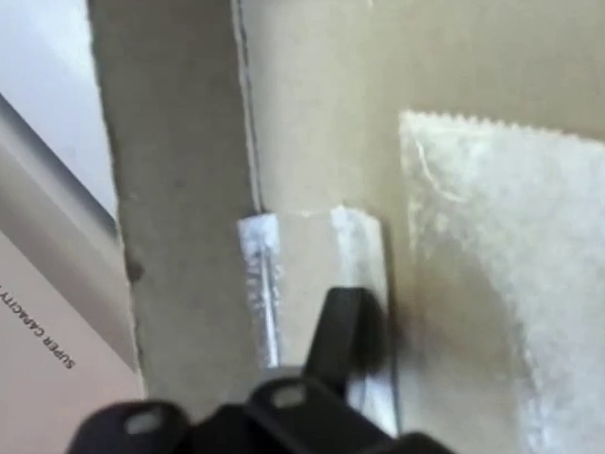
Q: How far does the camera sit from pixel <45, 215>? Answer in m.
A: It's roughly 0.361 meters from the lens.
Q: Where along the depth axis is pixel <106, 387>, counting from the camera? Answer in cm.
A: 34.3 centimeters from the camera.
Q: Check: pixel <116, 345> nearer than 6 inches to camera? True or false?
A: False.
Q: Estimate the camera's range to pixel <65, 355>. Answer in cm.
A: Approximately 34.0 centimeters.
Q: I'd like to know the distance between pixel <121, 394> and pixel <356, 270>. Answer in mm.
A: It's about 206 millimeters.
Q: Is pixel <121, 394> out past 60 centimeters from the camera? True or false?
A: False.
